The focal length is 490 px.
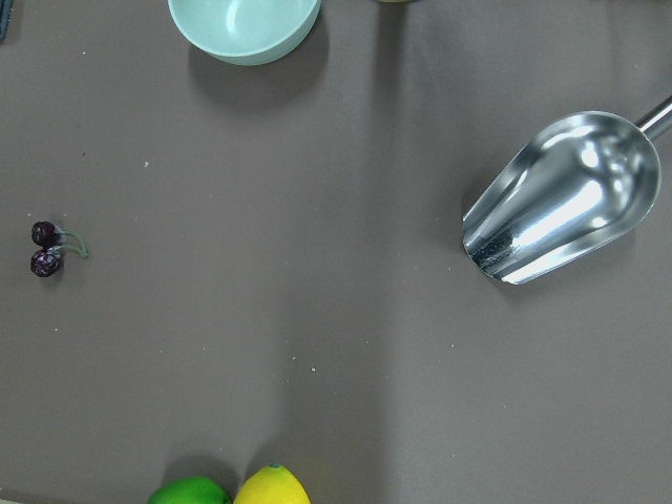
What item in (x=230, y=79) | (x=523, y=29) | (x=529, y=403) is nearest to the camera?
(x=529, y=403)

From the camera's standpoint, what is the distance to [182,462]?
0.424 m

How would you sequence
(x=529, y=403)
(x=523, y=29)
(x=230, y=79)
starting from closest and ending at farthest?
(x=529, y=403) → (x=523, y=29) → (x=230, y=79)

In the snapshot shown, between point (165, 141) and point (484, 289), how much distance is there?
0.319 metres

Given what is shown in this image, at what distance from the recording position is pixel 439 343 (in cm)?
39.9

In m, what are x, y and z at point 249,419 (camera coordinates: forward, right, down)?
(0.418, -0.076, 0.146)

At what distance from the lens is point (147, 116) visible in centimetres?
46.3

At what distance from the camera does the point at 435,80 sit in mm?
421

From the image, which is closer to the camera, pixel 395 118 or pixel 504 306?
pixel 504 306

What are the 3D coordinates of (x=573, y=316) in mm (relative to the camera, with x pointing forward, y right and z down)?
(385, 187, 52)

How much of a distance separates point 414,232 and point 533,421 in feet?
0.581

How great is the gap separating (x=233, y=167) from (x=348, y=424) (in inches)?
9.73

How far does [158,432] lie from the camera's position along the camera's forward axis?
0.431m

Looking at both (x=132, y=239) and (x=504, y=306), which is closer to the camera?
(x=504, y=306)

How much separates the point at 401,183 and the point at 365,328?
12.7 cm

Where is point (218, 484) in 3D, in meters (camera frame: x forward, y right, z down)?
(0.417, -0.102, 0.201)

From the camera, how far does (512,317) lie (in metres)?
0.392

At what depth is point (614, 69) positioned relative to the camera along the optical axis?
1.304ft

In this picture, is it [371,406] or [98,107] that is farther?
[98,107]

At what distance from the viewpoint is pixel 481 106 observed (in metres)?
0.412

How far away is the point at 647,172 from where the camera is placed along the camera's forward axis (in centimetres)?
35.2

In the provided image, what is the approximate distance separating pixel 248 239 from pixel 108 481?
250mm

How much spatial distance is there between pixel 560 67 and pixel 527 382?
0.261 metres
